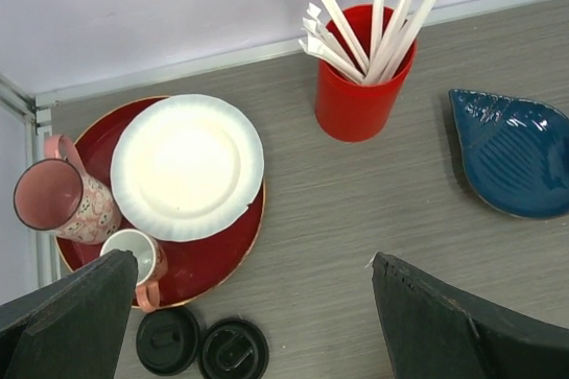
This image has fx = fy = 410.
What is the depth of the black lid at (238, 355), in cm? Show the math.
True span: about 8.5 cm
Edges: (199, 355), (268, 355)
Span in the image = 268 - 199 = 69 px
Distance = focal length * true span / span in the image = 410 * 8.5 / 69 = 50.5 cm
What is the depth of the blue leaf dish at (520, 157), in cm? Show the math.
True span: about 16.6 cm
Edges: (512, 98), (537, 218)
Span in the image = sqrt((537 - 512)^2 + (218 - 98)^2) = 123 px
Distance = focal length * true span / span in the image = 410 * 16.6 / 123 = 55.3 cm
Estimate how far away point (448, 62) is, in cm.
60.1
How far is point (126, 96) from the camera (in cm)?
64.2
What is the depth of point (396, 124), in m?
0.585
